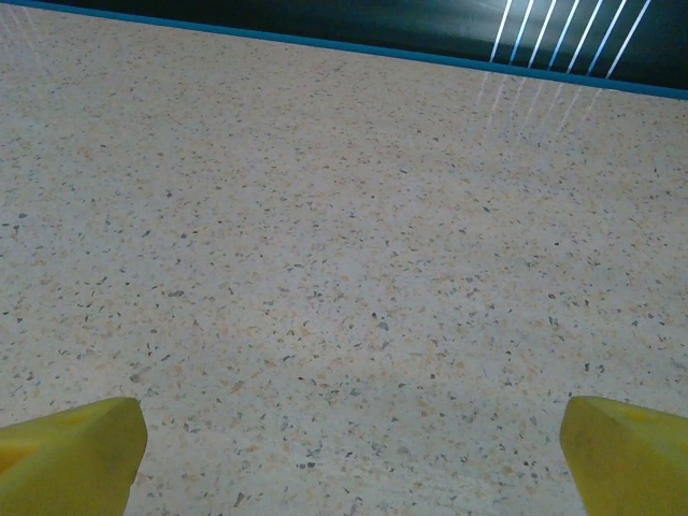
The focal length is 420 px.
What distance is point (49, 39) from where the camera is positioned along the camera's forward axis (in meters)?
0.37

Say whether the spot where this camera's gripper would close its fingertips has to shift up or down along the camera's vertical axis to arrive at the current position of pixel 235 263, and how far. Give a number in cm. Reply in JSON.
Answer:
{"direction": "up", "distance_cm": 3.4}

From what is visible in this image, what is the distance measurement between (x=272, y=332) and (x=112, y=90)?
25.2 cm

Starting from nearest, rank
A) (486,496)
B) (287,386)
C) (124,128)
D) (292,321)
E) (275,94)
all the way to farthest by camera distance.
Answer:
(486,496)
(287,386)
(292,321)
(124,128)
(275,94)

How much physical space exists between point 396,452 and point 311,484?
35 millimetres

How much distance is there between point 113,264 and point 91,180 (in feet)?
0.24

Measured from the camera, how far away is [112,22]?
1.303 feet

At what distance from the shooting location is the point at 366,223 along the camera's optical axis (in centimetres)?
24.2

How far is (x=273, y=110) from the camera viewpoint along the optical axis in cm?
31.3

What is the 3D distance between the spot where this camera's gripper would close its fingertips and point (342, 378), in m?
0.09

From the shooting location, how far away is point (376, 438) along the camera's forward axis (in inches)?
6.54

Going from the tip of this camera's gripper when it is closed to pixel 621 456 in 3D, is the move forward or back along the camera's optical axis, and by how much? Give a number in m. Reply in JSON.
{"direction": "back", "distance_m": 0.019}

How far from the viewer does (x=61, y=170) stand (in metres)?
0.26

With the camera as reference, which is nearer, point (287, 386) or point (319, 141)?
point (287, 386)

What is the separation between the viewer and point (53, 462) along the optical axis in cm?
6.7

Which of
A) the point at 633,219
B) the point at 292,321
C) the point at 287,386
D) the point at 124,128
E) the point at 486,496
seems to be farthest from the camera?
the point at 124,128

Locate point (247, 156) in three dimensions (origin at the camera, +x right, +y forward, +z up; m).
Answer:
(-0.064, 0.276, 0.070)

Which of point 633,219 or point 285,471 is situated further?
point 633,219

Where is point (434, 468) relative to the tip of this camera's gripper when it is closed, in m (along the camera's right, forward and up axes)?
(0.033, 0.067, -0.044)

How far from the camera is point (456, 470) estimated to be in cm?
16.0

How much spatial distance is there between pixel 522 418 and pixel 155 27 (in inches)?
17.38

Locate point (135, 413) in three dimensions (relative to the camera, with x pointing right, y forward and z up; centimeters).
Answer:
(-4.6, 9.2, -3.3)

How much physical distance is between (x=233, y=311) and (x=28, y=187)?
0.16 m

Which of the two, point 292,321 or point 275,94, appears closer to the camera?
point 292,321

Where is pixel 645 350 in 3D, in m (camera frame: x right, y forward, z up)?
(0.143, 0.198, -0.042)

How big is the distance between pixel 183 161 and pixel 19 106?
14.1cm

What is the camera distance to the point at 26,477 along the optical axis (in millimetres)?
62
